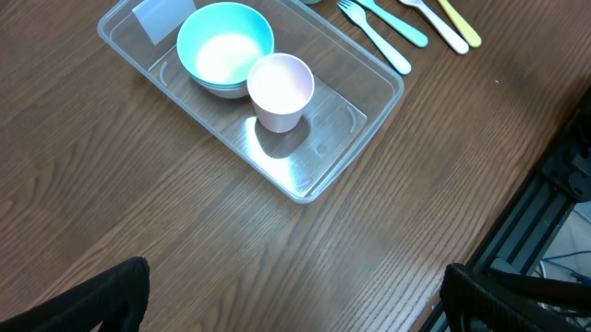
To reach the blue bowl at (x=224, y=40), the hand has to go left.
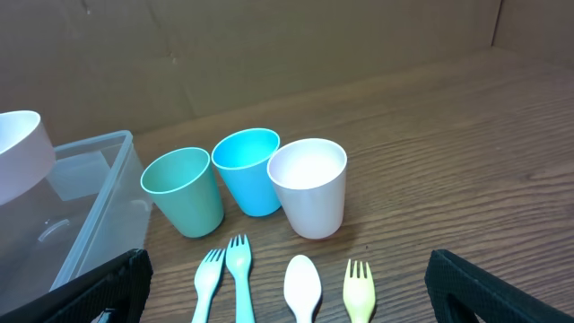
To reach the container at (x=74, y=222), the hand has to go left.
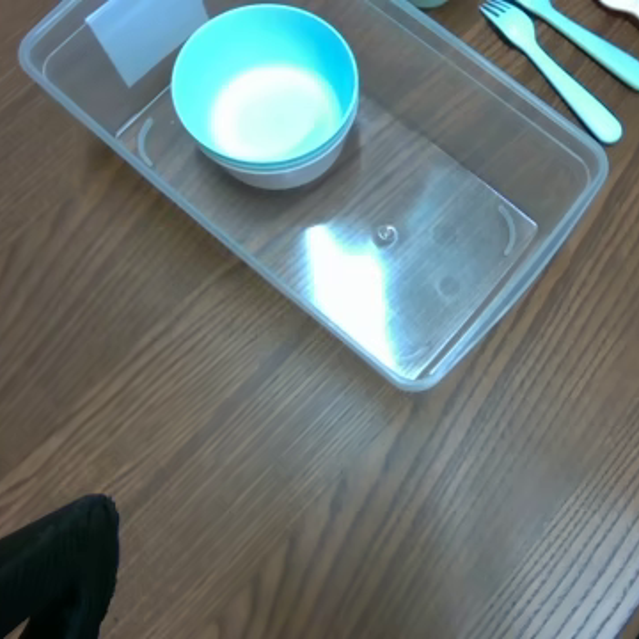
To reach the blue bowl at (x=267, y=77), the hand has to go left.
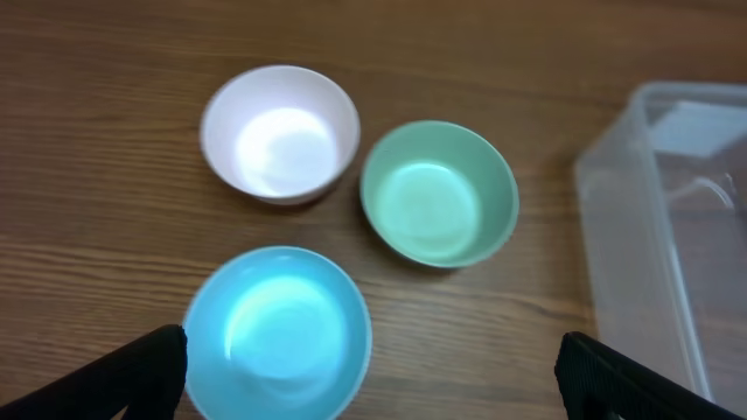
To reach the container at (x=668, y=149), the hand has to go right.
